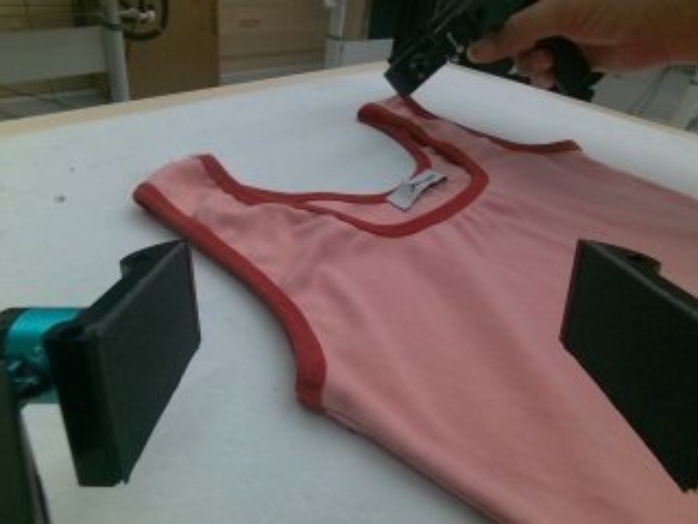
Give the pixel coordinates of a white neck label.
(415, 188)
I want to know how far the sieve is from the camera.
not in view
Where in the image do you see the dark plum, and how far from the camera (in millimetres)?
no dark plum visible
Guess how far the point at (1, 339) is from the lens.
approx. 75 millimeters
